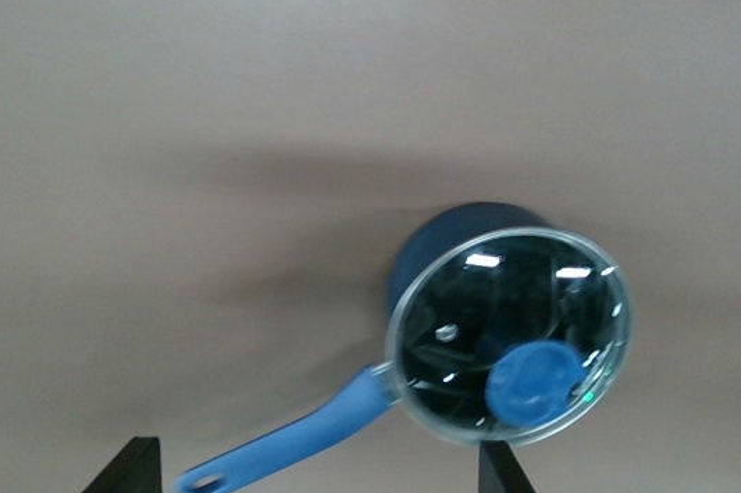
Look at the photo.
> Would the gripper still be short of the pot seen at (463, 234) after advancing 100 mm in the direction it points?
Yes
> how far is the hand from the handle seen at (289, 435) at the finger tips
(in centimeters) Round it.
Something like 23 cm.
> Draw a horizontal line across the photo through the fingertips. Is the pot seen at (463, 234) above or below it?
The pot seen at (463, 234) appears above the fingertips in the photo.
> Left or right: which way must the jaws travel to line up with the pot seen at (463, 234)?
Right, as far as I can tell.
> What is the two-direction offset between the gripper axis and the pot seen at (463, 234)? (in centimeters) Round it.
To line the gripper up with the pot seen at (463, 234) in its own frame, it should move 8 cm to the right and 5 cm up.
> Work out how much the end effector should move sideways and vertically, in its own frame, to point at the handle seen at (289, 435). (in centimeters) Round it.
Go 4 cm to the left and 9 cm down.
